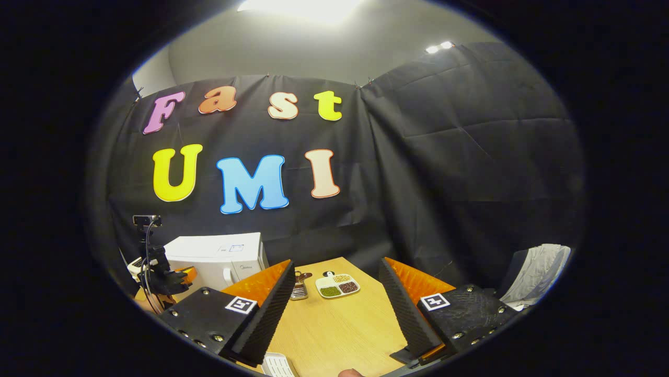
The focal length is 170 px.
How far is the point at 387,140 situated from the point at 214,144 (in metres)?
0.948

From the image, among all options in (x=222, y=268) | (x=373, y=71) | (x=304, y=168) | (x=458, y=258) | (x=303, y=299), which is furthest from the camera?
(x=373, y=71)

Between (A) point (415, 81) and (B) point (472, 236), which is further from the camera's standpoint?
(A) point (415, 81)

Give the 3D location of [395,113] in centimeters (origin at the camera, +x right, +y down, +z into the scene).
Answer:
(33.6, -50.3, 81.7)

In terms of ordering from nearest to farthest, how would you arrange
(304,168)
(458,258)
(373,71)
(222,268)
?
(222,268) → (458,258) → (304,168) → (373,71)

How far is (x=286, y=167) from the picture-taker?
82.3 cm

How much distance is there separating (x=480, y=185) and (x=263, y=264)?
85.9cm

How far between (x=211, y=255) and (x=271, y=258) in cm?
42.0

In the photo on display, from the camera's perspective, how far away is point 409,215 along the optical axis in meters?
0.791

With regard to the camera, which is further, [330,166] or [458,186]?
[330,166]

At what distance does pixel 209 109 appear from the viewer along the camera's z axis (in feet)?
2.004

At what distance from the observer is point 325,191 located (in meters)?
0.909

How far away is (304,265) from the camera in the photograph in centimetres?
81.0

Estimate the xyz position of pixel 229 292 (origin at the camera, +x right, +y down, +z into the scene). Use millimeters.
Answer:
(-71, 76, 75)

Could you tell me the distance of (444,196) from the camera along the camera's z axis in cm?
63.2

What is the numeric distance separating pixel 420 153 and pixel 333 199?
538mm

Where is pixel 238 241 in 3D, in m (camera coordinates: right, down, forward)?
(-0.366, 0.210, 0.525)

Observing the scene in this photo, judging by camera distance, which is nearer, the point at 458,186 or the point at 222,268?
the point at 222,268

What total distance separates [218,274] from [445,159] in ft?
3.160

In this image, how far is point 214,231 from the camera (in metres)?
0.623

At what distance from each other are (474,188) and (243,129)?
1.111 meters

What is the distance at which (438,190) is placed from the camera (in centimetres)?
65.7

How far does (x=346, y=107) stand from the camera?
1.012 metres
